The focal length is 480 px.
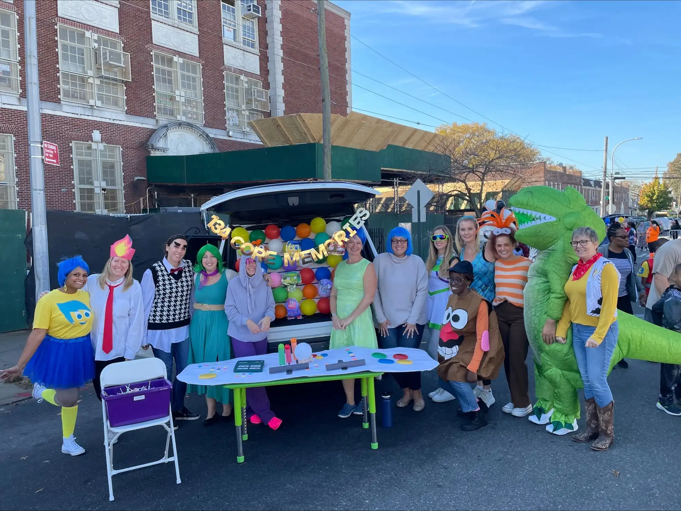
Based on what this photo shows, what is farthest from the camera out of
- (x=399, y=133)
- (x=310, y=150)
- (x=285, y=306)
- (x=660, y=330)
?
(x=399, y=133)

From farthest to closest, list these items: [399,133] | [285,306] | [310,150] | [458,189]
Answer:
[458,189] → [399,133] → [310,150] → [285,306]

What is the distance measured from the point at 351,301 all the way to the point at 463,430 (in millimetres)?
1537

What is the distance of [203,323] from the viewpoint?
4.59 metres

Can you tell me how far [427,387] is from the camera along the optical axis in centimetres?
553

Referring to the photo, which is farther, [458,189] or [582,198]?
[458,189]

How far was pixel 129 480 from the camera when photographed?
11.9ft

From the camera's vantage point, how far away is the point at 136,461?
393 centimetres

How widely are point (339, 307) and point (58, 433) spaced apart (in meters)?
2.98

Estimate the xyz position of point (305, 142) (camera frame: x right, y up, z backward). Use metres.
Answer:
(-1.21, 3.98, -16.72)

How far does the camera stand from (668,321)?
4547mm

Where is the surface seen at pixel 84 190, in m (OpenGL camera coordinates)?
(-8.60, 2.19, -16.02)

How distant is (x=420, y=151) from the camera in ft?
63.7

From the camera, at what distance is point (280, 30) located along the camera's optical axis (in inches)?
870

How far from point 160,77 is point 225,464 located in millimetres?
17420

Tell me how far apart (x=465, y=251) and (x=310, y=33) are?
22.2 m

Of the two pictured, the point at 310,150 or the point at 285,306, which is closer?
the point at 285,306

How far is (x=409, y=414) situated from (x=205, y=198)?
1655 cm

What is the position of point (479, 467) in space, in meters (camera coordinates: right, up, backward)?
(1.05, -1.60, -3.60)

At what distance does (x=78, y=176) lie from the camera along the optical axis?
51.6 ft

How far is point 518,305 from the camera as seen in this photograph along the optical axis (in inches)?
173

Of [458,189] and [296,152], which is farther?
[458,189]

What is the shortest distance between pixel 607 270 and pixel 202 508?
341cm
